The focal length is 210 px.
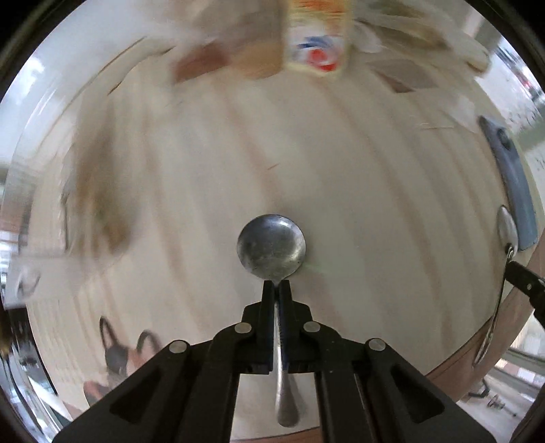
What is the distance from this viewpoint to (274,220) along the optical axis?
0.414 feet

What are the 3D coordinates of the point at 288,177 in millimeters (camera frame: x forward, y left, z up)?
(140, -9, 37)

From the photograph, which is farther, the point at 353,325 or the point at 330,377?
the point at 353,325

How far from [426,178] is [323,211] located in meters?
0.093

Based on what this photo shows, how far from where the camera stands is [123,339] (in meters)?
0.138

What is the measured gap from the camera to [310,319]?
3.33 inches

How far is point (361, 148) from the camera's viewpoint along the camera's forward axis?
5.42 inches

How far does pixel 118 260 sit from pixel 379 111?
263 mm

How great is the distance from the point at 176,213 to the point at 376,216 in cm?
14.4

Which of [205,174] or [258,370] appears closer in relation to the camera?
[258,370]

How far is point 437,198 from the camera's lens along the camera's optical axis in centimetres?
12.6

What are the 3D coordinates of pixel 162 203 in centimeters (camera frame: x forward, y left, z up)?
(14.9, 8.9, 2.2)

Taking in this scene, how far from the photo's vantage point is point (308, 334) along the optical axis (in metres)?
0.072

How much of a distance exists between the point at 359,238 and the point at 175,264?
0.430ft

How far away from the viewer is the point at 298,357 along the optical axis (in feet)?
0.212

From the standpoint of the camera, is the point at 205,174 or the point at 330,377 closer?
the point at 330,377

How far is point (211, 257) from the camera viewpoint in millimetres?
139
